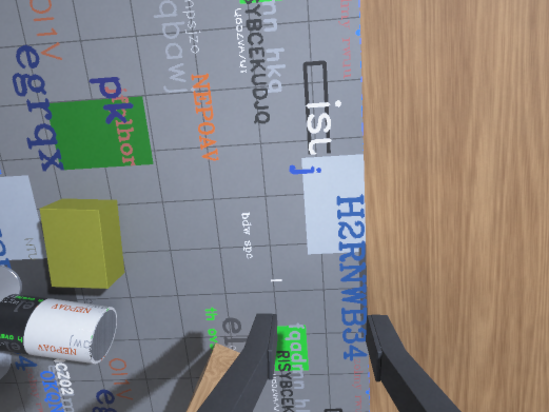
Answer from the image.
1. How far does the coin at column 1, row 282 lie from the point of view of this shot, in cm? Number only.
26
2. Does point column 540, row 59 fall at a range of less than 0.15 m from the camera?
No
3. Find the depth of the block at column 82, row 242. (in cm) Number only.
22
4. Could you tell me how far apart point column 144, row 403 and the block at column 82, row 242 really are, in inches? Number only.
5
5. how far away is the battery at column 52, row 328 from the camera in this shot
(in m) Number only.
0.23
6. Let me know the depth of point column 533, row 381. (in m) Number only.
0.25
